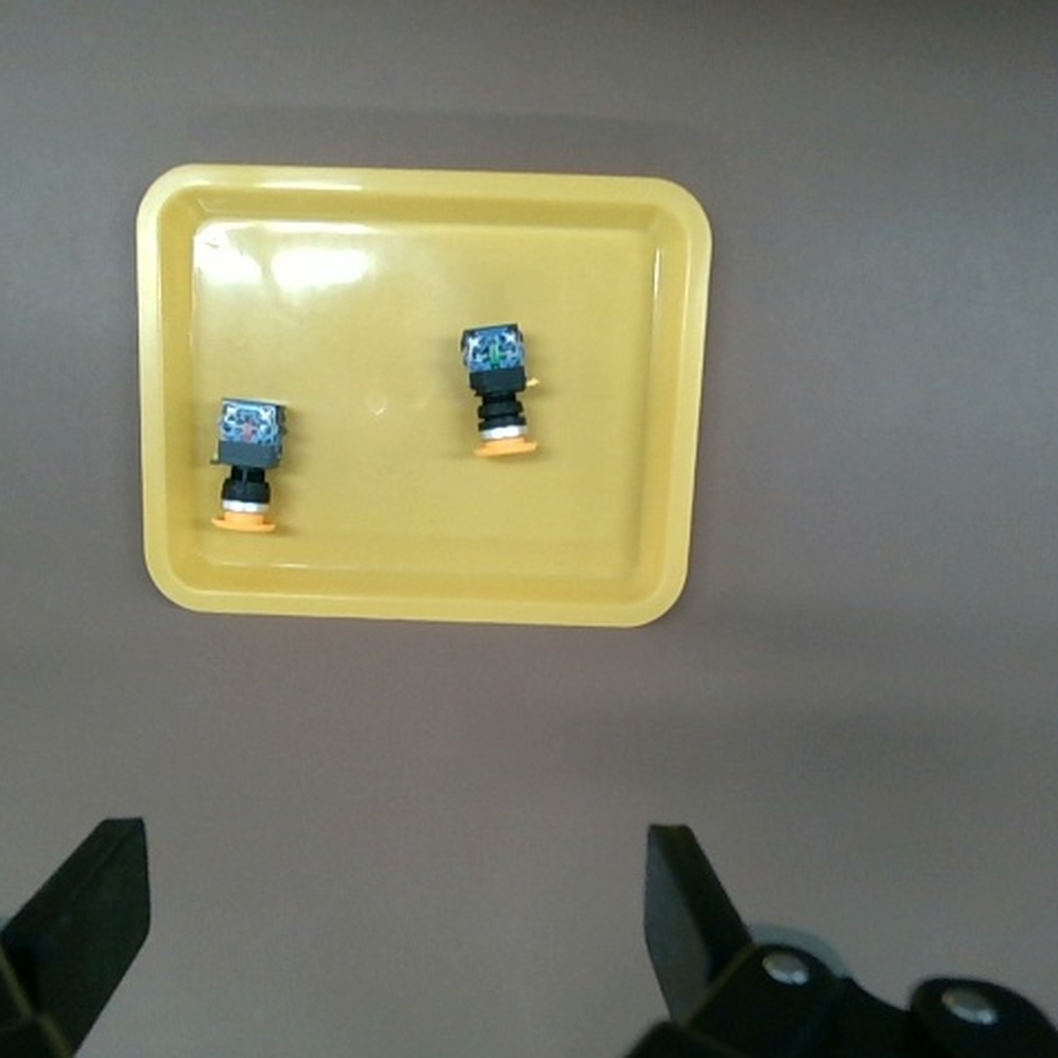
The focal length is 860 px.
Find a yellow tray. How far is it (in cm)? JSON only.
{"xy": [320, 292], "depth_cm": 52.7}
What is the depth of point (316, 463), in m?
0.544
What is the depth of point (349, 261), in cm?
52.3
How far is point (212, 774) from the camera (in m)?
0.576
